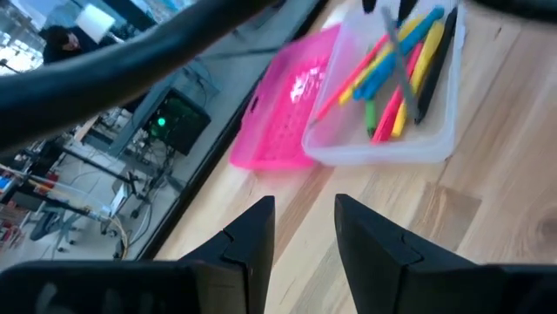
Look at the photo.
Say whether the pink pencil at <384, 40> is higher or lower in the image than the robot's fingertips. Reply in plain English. In the image, the pink pencil at <384, 40> appears higher than the robot's fingertips.
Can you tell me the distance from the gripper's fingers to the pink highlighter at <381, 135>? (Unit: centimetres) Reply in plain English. The pink highlighter at <381, 135> sits 17.3 centimetres from the gripper's fingertips.
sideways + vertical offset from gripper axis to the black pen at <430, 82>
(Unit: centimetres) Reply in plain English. The gripper is lined up with the black pen at <430, 82> once it moves 12.7 centimetres to the right and 3.5 centimetres up.
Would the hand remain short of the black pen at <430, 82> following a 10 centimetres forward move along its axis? Yes.
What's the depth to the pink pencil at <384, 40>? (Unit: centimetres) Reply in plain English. Measured from the camera, the pink pencil at <384, 40> is 32.0 centimetres away.
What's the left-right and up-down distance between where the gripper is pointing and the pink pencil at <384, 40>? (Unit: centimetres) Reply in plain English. For a straight-on approach to the pink pencil at <384, 40>, shift the end effector 10.7 centimetres to the right and 7.4 centimetres up.
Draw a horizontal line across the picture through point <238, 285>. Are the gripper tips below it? No.
